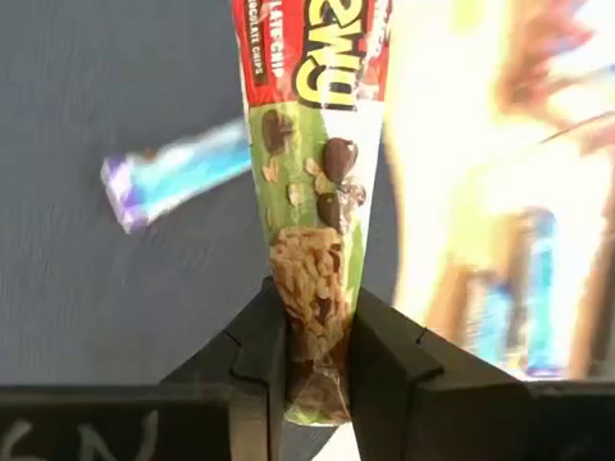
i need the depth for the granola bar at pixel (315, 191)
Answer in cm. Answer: 7.7cm
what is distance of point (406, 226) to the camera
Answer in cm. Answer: 30.4cm
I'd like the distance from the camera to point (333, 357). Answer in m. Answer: 0.087m
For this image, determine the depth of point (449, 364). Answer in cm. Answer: 6.5cm
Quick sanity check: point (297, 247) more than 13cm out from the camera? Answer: no
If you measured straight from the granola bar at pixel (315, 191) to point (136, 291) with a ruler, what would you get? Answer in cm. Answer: 19.3cm
